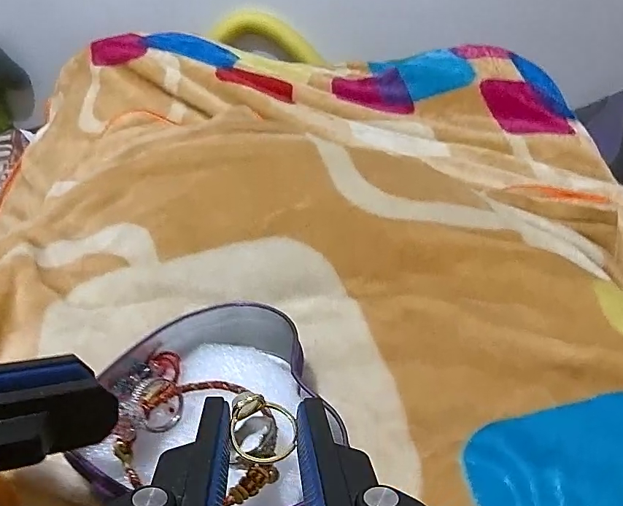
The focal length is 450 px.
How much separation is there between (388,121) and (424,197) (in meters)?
0.317

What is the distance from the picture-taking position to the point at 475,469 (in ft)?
0.476

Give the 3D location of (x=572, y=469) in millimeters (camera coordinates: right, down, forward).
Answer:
(103, 78, 137)

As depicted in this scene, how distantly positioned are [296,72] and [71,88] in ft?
1.112

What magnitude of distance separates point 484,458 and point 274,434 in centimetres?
8.0

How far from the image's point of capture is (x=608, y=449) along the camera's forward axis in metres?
0.140

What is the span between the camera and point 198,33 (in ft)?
4.116

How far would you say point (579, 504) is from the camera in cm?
12.5

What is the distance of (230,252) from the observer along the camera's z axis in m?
0.241

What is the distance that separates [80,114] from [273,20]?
860mm

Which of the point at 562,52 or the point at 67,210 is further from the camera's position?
the point at 562,52

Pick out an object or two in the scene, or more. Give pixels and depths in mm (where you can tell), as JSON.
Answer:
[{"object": "gold hoop", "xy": [270, 429]}, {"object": "red braided bracelet", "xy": [190, 389]}, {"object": "heart-shaped purple tin", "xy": [248, 316], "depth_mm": 185}, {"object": "tan plush blanket", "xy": [416, 227], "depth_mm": 251}]

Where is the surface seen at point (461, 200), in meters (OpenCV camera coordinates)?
(0.097, -0.035, 0.280)

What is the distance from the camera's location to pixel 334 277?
23.1 cm

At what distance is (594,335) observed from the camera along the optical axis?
184mm

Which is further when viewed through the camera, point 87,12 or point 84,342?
point 87,12

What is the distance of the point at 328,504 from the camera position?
0.243ft

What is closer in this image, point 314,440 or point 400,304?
point 314,440
